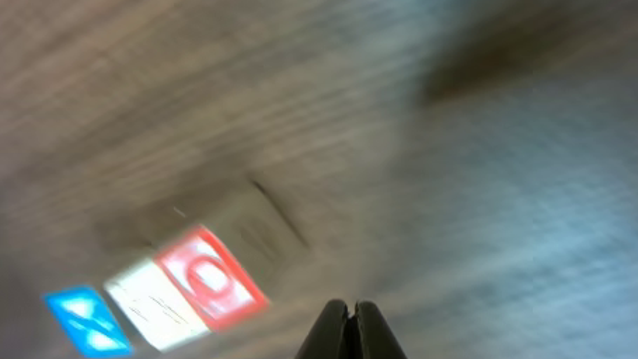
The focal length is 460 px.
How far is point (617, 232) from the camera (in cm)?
12.6
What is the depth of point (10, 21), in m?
0.170
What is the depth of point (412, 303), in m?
0.157
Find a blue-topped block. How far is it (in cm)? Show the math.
Location: (77, 306)
Edge pixels: (67, 290), (112, 357)
Span in the image = √((112 − 67)² + (357 − 290)²) = 81 px
True span ≈ 3.1 cm
Depth = focal length × true span ÷ span in the image = 460 × 3.1 ÷ 81 = 17.6 cm
